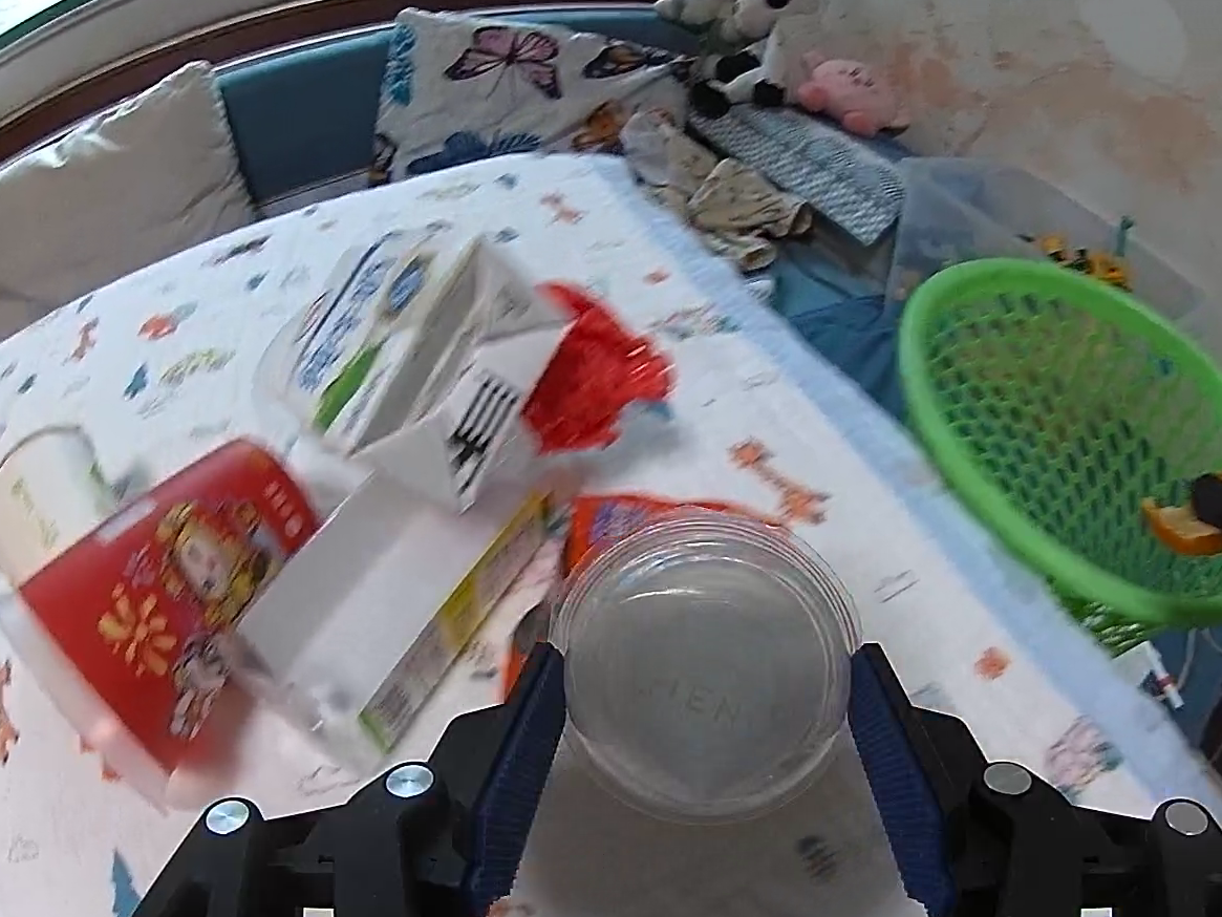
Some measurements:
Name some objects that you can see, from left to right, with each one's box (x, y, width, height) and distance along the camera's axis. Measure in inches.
white cardboard box: [237, 471, 311, 294], 8.0 in
white cardboard box: [258, 229, 312, 280], 5.7 in
white pillow: [370, 9, 315, 175], 34.8 in
orange plastic wrapper: [502, 492, 278, 206], 8.9 in
red plastic bag: [523, 282, 149, 171], 8.1 in
pink plush toy: [795, 54, 115, 82], 39.6 in
clear plastic storage box: [886, 158, 319, 180], 29.0 in

